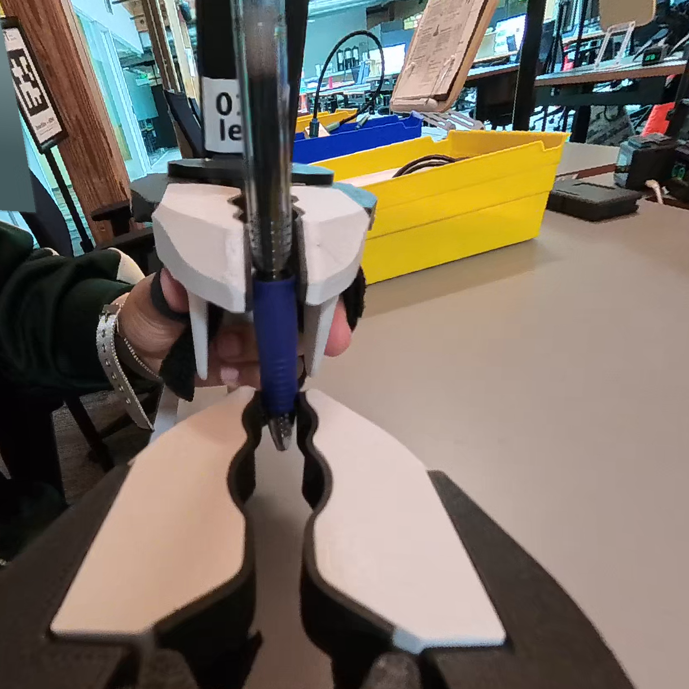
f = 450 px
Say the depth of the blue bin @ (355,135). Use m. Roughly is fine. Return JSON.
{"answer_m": 0.85}

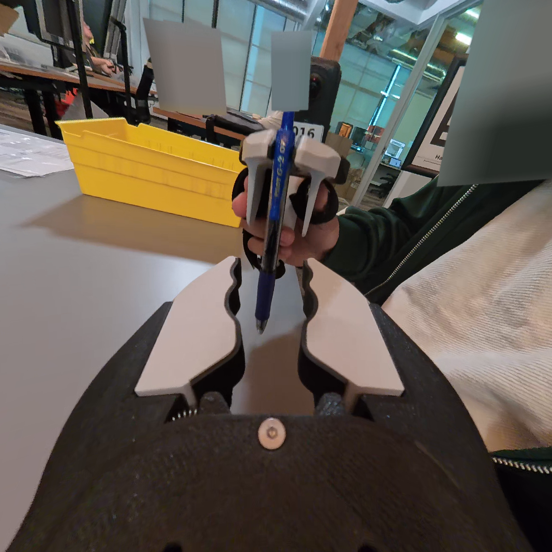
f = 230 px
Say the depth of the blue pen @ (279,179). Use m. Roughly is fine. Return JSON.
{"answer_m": 0.12}

